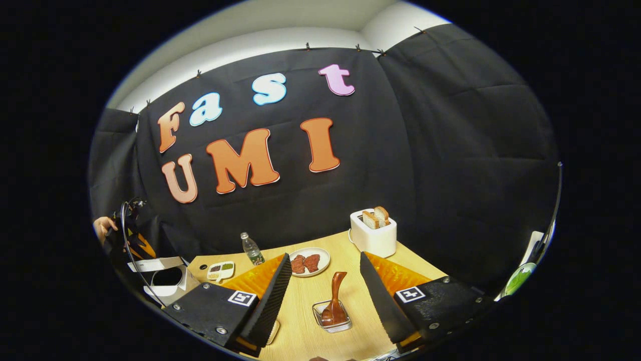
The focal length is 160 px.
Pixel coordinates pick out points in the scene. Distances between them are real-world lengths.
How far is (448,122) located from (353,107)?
542 millimetres

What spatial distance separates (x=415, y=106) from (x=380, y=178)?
54.3 centimetres

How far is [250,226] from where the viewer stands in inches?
32.18

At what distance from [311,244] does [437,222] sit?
29.32 inches

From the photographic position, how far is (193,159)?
0.691 meters

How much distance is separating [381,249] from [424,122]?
767 millimetres

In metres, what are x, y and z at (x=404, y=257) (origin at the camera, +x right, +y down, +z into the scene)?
(0.315, 0.320, 0.496)

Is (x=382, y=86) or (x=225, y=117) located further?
(x=382, y=86)

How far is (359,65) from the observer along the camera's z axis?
779mm

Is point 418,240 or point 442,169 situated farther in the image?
point 418,240

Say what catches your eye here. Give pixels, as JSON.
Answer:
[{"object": "brown wooden spoon", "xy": [336, 296]}, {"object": "wooden table", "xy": [305, 311]}, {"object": "rice cooker", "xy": [163, 273]}, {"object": "small clear holder", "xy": [330, 321]}, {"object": "water bottle", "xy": [252, 249]}, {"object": "small dish", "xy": [273, 331]}]

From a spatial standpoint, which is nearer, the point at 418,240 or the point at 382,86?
the point at 382,86

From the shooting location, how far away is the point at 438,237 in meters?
0.729

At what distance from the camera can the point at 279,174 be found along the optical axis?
31.59 inches

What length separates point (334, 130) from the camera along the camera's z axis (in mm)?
823

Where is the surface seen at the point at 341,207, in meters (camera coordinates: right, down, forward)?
(0.108, 0.152, 0.893)

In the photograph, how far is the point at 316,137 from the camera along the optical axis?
810mm

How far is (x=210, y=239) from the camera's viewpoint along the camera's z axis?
0.791m
